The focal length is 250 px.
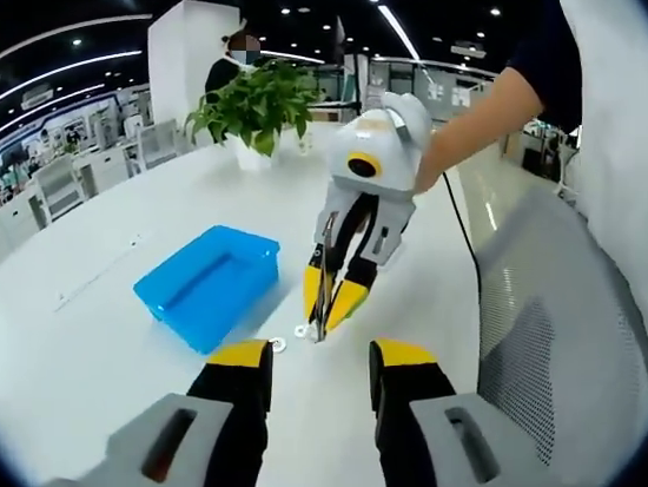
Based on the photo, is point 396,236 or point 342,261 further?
point 342,261

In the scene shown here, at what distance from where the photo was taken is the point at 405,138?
0.172 metres

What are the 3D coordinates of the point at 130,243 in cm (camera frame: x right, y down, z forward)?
(-39.7, 0.6, 39.8)

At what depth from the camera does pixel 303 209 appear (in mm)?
511

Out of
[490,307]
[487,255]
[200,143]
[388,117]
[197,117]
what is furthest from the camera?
[200,143]

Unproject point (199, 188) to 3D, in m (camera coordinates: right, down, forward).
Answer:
(-0.355, -0.155, 0.635)

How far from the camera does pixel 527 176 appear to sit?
3493 mm

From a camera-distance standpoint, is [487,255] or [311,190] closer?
[487,255]

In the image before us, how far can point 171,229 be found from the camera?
0.445 metres

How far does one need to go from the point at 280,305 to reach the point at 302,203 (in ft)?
0.942

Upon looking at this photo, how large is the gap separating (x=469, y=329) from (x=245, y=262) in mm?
321

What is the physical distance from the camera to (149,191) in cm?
64.1

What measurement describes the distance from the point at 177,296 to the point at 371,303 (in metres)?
0.258

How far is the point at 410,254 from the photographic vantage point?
0.379 metres

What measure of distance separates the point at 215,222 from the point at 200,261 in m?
0.157

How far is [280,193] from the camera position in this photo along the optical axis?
1.900 feet

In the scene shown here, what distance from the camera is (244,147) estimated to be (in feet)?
2.279

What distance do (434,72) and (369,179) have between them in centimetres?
599.7

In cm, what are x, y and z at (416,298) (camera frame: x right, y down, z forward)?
(11.9, 7.2, 30.0)

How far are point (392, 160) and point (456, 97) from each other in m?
6.000

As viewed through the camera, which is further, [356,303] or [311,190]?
[311,190]

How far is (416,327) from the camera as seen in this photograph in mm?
263

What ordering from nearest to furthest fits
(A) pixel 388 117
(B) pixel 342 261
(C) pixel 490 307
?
1. (A) pixel 388 117
2. (B) pixel 342 261
3. (C) pixel 490 307
